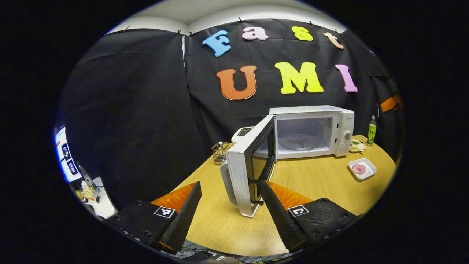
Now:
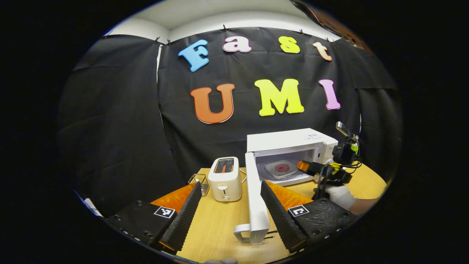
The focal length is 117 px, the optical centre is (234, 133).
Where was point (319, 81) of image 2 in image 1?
[335, 65]
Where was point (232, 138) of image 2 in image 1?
[256, 114]
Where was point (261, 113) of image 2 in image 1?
[282, 91]
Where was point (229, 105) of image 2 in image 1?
[253, 84]
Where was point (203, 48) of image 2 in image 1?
[224, 37]
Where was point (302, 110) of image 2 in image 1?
[321, 90]
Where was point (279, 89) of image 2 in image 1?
[298, 71]
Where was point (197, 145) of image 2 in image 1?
[222, 121]
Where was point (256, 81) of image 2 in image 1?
[276, 63]
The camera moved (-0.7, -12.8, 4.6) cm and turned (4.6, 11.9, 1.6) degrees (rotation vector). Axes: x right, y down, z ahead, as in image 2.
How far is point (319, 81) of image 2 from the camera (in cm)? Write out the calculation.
Same point in image 1: (335, 65)
Lens distortion: too large to triangulate
Depth: about 66.1 cm
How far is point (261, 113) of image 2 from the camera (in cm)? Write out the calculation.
Same point in image 1: (282, 91)
Lens distortion: too large to triangulate
Depth: about 77.5 cm
